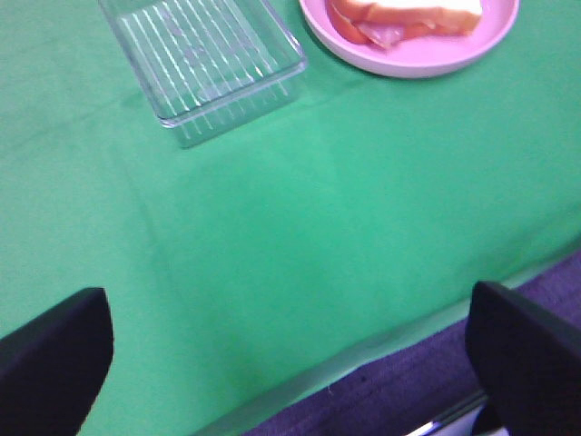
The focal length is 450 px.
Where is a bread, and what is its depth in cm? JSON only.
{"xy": [384, 23], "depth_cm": 40.8}
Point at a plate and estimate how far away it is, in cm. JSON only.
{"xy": [428, 56], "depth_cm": 42.4}
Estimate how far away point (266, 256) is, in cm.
35.5
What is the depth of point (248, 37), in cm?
44.7
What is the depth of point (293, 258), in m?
0.354
